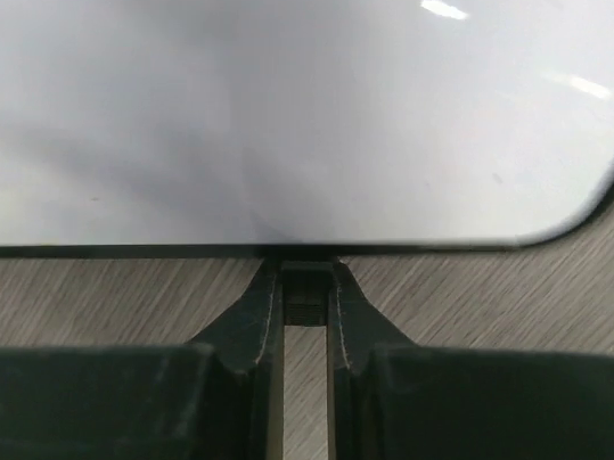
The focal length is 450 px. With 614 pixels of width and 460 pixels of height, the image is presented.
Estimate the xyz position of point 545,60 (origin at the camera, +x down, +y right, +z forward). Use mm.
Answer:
(-52, 73, 133)

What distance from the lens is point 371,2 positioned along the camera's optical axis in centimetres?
13.0

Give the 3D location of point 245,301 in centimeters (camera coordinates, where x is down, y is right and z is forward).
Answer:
(1.7, -1.5, 10.8)

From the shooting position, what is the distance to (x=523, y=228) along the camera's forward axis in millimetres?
147

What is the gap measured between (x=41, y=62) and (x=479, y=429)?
0.519ft

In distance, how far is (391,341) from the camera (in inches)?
3.29

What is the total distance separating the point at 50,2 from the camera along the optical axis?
0.133 meters

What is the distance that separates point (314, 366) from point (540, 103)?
0.116 m

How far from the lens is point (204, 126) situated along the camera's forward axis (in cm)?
14.2

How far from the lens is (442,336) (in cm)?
15.7

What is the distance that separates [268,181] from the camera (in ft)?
0.480

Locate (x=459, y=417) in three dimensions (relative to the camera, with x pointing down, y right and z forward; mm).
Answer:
(13, 11, 31)

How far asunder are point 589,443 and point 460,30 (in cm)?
13.0

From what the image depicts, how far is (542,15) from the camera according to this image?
5.10 inches

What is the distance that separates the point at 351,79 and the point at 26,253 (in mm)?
126

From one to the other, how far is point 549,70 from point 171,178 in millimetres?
125

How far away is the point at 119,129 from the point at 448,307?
4.93 inches

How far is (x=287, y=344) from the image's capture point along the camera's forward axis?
160 mm
